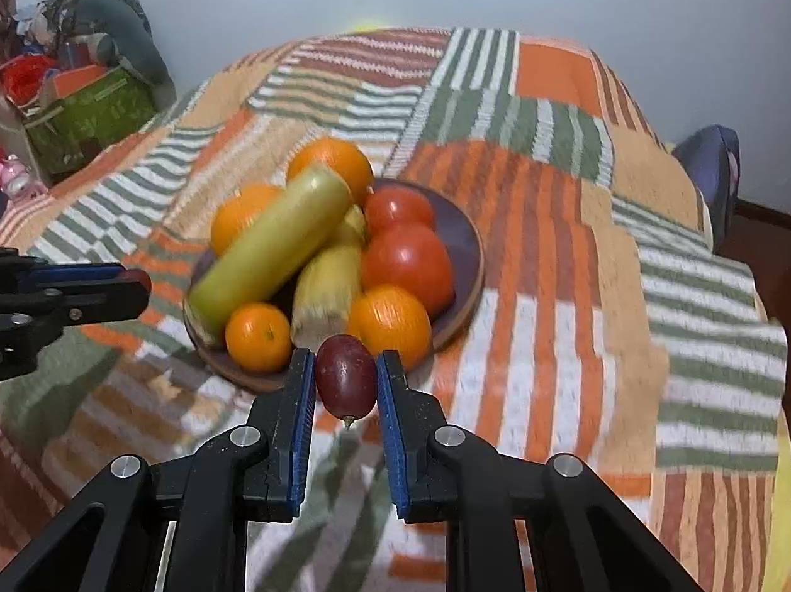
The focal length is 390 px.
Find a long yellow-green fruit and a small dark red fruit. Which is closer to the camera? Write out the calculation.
Long yellow-green fruit: pixel (297, 222), depth ≈ 19.8 cm
Small dark red fruit: pixel (343, 364), depth ≈ 11.2 cm
Depths: 11.2 < 19.8
Closer: small dark red fruit
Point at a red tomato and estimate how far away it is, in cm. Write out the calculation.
Location: (406, 256)
Opposite edges: (368, 246), (453, 281)
Size in the image = sqrt((453 - 368)^2 + (281 - 246)^2) = 92 px
Actual size ≈ 4.7 cm
Distance = focal length * actual size / size in the image = 390 * 4.7 / 92 = 19.9 cm
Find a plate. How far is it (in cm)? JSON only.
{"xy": [455, 228], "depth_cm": 23.8}
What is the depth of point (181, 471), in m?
0.068
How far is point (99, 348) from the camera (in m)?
0.234
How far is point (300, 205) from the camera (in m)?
0.198
